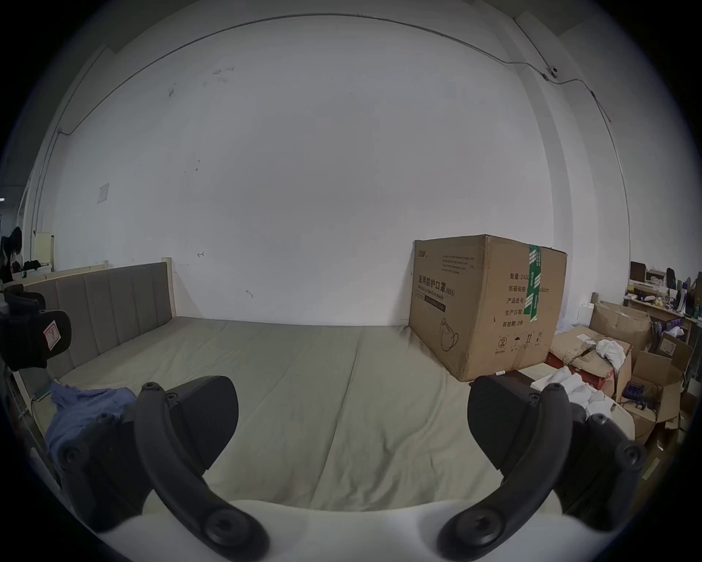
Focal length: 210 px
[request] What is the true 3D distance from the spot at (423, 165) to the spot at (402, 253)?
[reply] 21.4 inches
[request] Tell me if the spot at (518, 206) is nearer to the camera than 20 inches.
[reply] No
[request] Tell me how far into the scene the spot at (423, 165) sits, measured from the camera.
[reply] 41.4 inches
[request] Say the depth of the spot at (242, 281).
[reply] 42.4 inches
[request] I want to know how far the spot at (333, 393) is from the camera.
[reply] 21.7 inches
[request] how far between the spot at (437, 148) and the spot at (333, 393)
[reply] 54.0 inches
